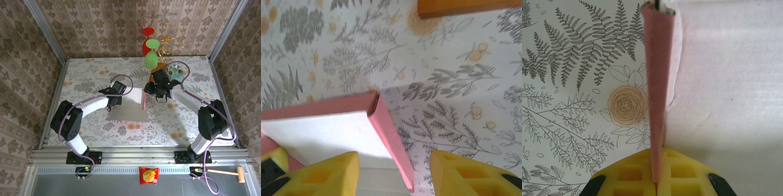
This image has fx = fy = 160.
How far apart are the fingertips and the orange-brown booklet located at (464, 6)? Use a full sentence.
The straight-line distance between the gripper tips and the orange-brown booklet located at (464, 6) is 6 in.
